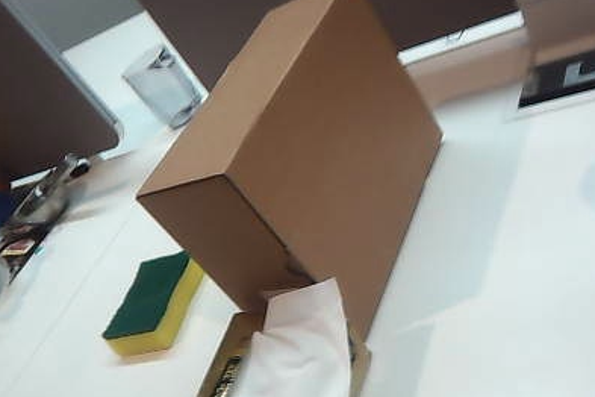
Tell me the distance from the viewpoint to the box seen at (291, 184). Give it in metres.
Approximately 0.457 m.
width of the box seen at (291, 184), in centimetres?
Probably around 18.7 cm.
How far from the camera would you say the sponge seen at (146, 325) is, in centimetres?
It's roughly 63.4 cm from the lens.
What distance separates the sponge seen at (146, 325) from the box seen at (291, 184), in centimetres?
approx 24.9 cm
